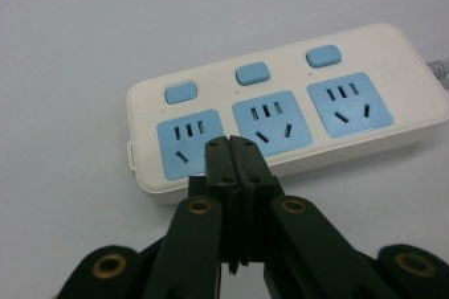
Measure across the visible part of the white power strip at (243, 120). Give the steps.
True span ≈ 16.9 cm
Edges: (129, 149), (431, 74)
Apparent span = √((431 − 129)² + (149 − 74)²) = 311 px
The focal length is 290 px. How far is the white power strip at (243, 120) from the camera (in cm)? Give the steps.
Depth = focal length × true span ÷ apparent span = 290 × 16.9 ÷ 311 = 15.8 cm
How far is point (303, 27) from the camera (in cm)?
21.6
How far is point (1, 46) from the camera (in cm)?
24.1
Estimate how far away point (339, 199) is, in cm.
16.0
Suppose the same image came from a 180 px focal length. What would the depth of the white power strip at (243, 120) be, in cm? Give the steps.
Depth = focal length × true span ÷ apparent span = 180 × 16.9 ÷ 311 = 9.8 cm
